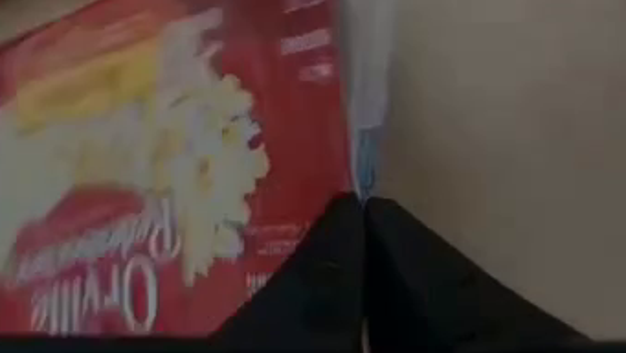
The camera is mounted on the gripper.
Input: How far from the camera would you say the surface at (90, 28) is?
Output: around 6.0 inches
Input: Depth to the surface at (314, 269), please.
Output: around 3.0 inches
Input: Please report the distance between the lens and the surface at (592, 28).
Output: around 5.0 inches
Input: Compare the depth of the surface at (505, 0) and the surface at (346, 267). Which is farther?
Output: the surface at (505, 0)
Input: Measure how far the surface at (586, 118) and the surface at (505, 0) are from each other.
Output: around 1.3 inches
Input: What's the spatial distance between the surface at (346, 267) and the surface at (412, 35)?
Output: around 3.2 inches
